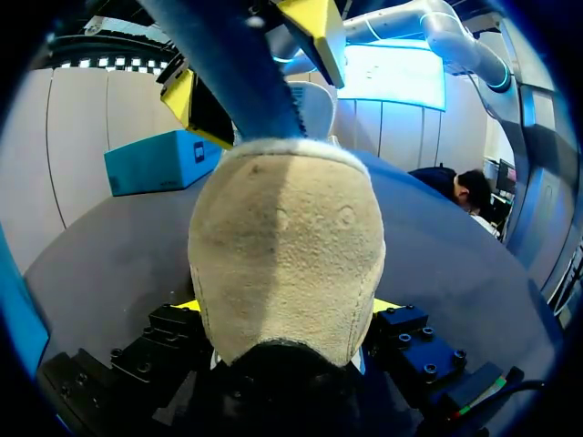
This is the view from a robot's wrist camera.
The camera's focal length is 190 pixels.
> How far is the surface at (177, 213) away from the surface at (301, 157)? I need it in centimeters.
around 30.7 centimeters
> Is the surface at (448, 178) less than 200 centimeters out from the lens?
yes
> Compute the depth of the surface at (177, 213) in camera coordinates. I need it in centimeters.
around 28.7 centimeters
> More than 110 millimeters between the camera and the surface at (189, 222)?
yes
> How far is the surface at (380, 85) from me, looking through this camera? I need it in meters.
around 1.204 meters
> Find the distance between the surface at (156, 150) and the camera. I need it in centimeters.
around 34.3 centimeters
